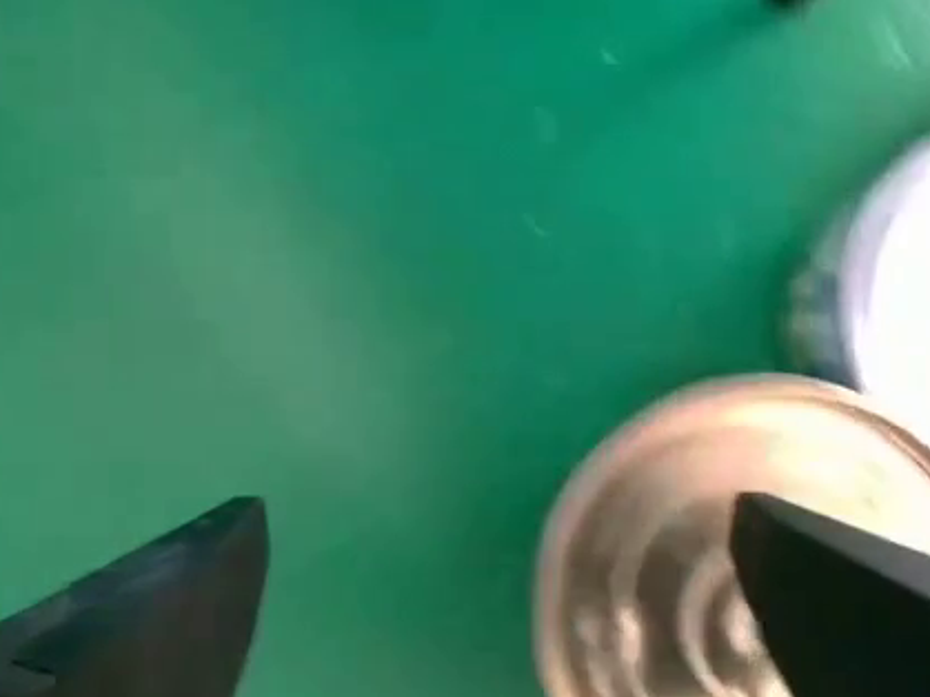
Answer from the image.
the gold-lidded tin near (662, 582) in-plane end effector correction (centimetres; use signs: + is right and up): [+3.1, -2.4]
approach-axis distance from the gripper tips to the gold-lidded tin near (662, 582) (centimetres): 1.9
